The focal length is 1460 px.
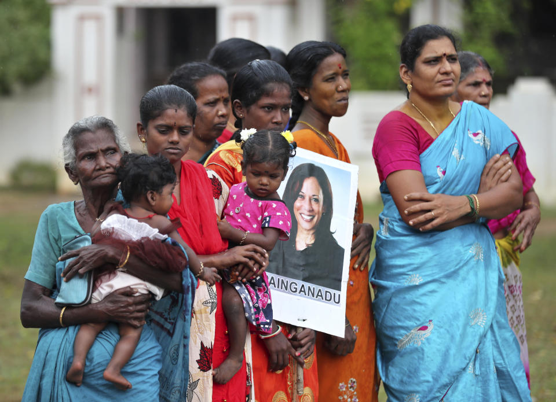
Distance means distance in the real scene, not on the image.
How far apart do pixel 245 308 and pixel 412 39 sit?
6.29 feet

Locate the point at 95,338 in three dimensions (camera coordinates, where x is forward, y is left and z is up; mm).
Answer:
(5707, 717, -541)

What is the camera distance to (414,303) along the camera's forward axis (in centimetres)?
716

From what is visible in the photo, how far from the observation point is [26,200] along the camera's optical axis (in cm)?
2937

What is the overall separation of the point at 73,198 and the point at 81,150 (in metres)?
23.0

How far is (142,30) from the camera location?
3453 cm

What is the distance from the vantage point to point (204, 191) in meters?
6.20

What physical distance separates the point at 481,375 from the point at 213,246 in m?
1.70

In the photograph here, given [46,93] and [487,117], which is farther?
[46,93]

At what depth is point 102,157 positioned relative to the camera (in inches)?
234

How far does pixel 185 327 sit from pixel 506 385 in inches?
82.3

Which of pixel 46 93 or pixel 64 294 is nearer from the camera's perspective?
pixel 64 294

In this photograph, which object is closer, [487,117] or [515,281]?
[487,117]

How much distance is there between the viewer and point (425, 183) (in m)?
7.12

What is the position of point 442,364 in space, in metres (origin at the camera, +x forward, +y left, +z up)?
(6.99, -0.79, -0.79)

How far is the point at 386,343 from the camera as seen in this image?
24.5ft

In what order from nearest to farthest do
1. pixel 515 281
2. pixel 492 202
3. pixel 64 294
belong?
pixel 64 294 < pixel 492 202 < pixel 515 281

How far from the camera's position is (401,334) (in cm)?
723

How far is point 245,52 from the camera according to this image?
912 cm

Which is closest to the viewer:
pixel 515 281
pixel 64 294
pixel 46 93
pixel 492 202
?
pixel 64 294

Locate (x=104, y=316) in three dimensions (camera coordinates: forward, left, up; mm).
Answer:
(5629, 671, -446)

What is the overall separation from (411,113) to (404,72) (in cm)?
25

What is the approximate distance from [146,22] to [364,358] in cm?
2995
